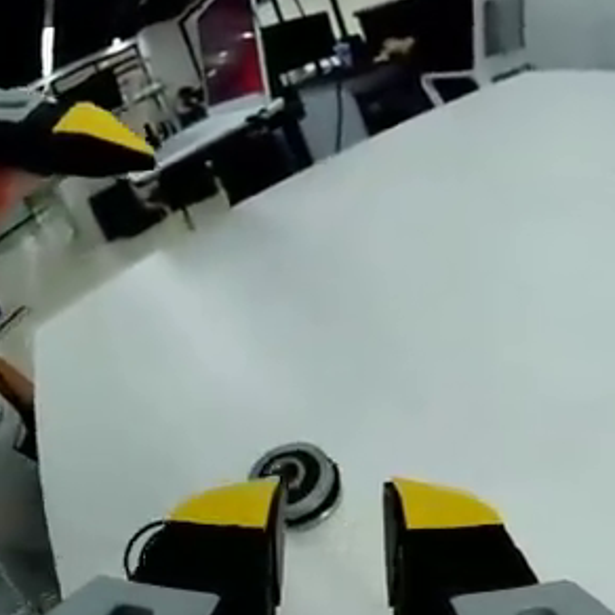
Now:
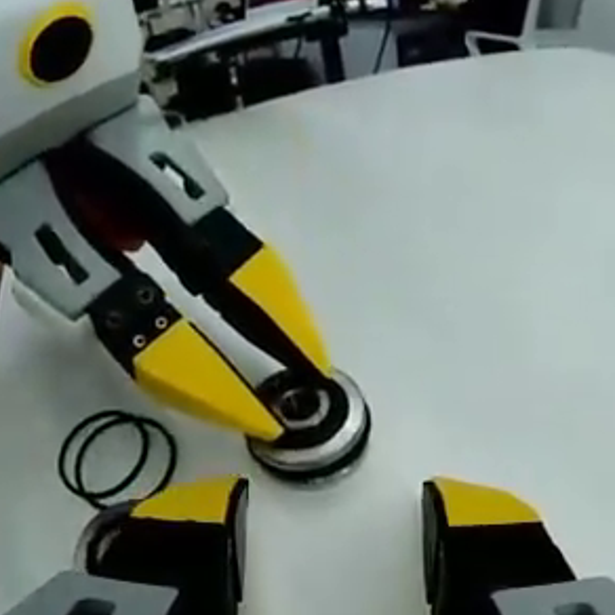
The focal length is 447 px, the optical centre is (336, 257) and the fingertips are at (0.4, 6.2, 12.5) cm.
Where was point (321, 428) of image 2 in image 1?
[301, 488]
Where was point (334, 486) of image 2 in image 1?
[316, 528]
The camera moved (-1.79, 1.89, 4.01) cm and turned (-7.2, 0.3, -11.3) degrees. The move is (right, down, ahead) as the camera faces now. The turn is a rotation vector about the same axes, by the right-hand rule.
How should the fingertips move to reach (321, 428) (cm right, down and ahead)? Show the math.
In image 1: (301, 488)
Lens distortion: too large to triangulate
Estimated depth ≈ 13.1 cm
Right of the camera ≈ -0.5 cm
Down from the camera ≈ 5.3 cm
Offset = (right, down, depth) - fingertips = (-0.5, 5.3, 13.1) - (0.4, 6.2, 12.5) = (-0.9, -0.9, 0.6) cm
Between the fingers? maybe
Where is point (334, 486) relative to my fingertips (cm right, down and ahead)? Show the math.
In image 1: (316, 528)
Lens distortion: too large to triangulate
Estimated depth ≈ 13.4 cm
Right of the camera ≈ -0.1 cm
Down from the camera ≈ 7.6 cm
Offset = (right, down, depth) - fingertips = (-0.1, 7.6, 13.4) - (0.4, 6.2, 12.5) = (-0.5, 1.4, 0.9) cm
Between the fingers? maybe
